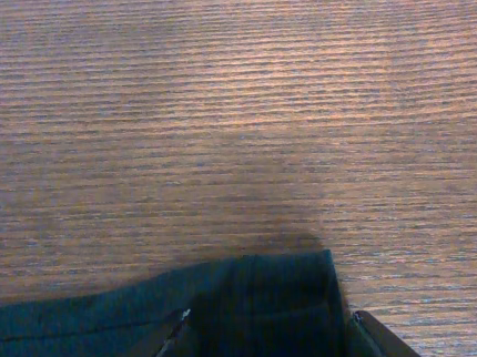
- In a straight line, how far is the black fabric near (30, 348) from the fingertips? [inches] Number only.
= 2.6
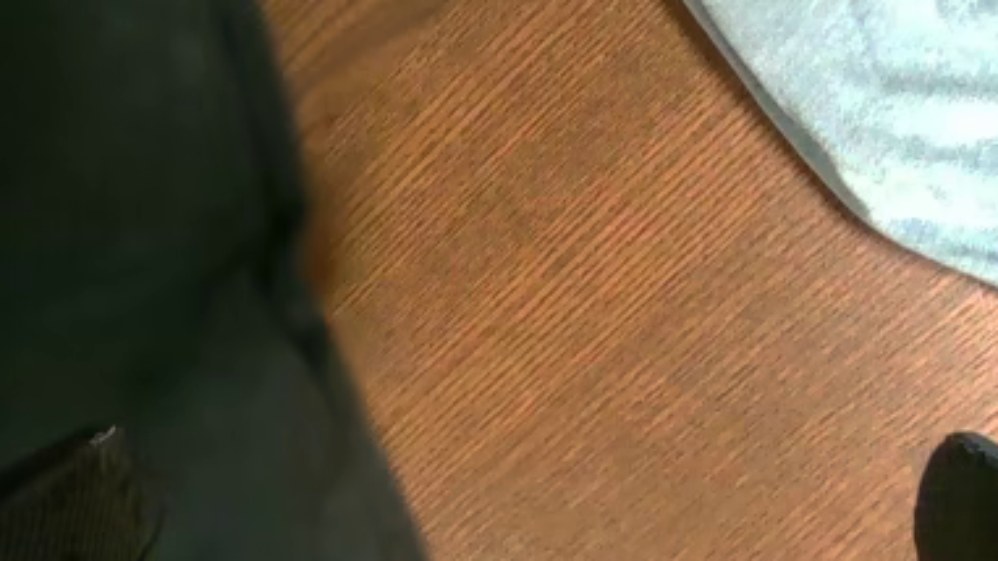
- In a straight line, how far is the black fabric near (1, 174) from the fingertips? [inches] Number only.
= 8.8
